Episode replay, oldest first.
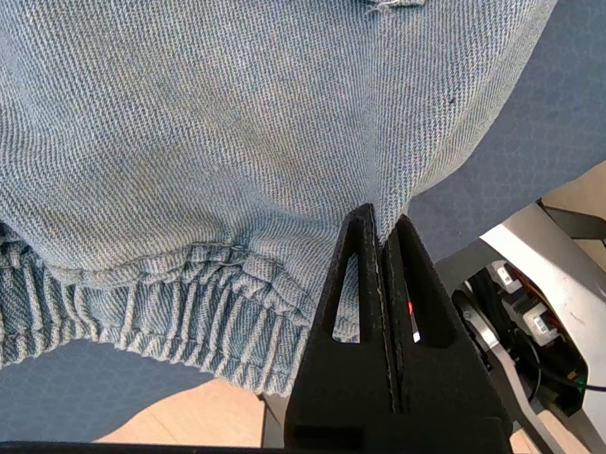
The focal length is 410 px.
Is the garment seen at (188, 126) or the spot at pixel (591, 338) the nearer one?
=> The garment seen at (188, 126).
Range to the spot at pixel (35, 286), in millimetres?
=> 145 mm.
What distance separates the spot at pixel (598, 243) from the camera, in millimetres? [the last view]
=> 554 mm.
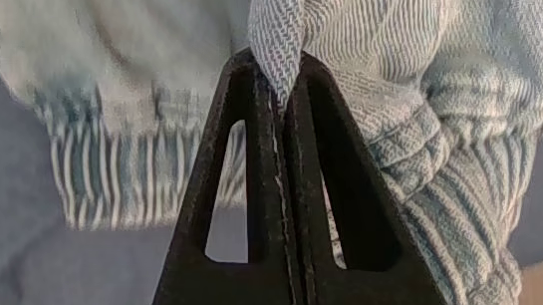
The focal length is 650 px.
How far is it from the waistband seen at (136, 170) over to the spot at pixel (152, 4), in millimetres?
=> 65 mm.
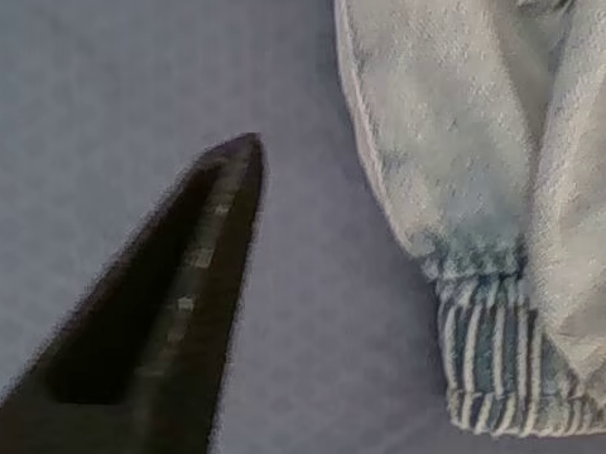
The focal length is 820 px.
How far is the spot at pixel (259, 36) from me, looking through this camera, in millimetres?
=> 237 mm.
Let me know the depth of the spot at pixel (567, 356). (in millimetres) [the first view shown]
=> 596 mm.
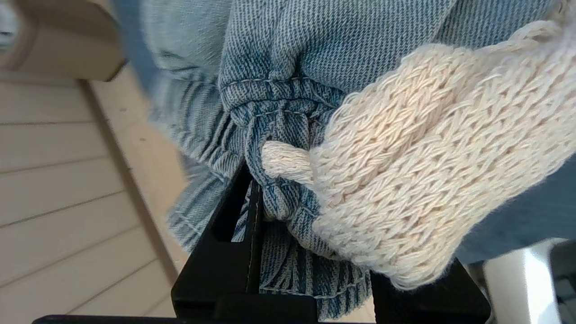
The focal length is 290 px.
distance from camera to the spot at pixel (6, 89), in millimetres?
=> 883 mm.
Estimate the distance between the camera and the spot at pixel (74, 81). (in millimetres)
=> 1100 mm.
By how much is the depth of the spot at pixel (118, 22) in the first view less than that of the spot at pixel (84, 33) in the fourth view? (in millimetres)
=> 763 mm.
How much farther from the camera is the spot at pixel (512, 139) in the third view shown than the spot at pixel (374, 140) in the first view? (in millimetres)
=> 87 mm.
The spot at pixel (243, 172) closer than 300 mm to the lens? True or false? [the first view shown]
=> True.
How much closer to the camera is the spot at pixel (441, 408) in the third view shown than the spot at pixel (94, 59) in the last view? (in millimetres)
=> 746 mm.
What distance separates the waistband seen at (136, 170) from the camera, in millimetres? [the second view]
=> 250 mm.
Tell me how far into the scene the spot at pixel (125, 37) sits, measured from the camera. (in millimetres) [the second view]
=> 243 mm.
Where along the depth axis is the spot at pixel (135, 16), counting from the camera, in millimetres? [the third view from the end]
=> 242 mm.
